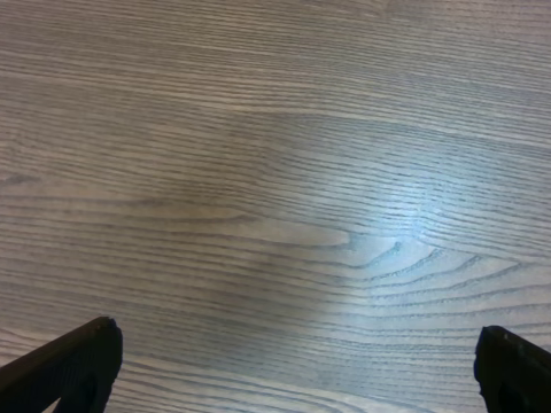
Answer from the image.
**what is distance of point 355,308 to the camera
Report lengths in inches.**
11.1 in.

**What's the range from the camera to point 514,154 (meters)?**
0.275 m.

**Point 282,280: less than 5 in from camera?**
No.

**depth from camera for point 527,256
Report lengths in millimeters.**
272 mm.

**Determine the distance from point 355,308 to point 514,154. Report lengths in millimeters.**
172 mm.

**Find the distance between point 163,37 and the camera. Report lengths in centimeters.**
30.4 cm.

